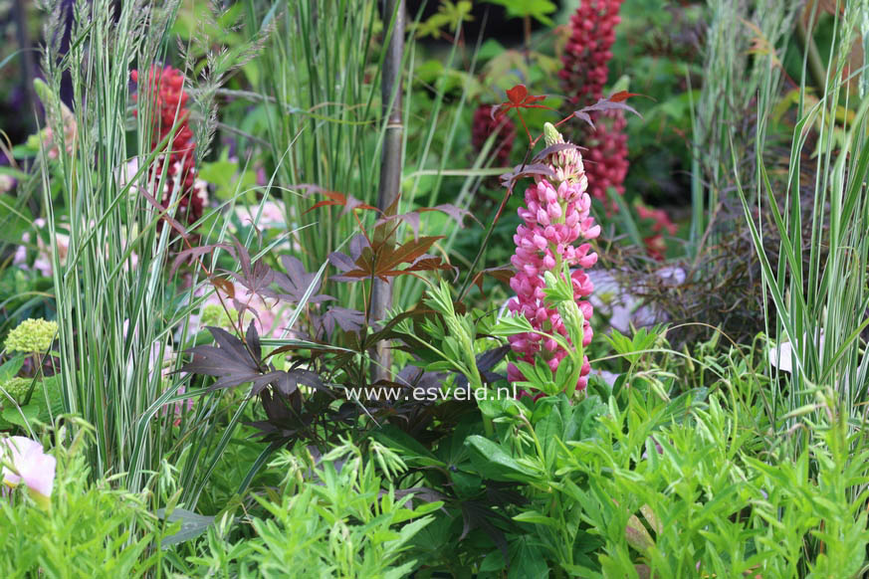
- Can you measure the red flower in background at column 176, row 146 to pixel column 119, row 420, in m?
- ~0.64 m
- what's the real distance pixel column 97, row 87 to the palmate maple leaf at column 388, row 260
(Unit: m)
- About 0.29 m apart.
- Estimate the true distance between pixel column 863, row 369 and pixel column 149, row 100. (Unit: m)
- Roughly 0.66 m.
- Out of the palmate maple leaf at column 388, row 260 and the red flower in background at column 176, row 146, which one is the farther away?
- I think the red flower in background.
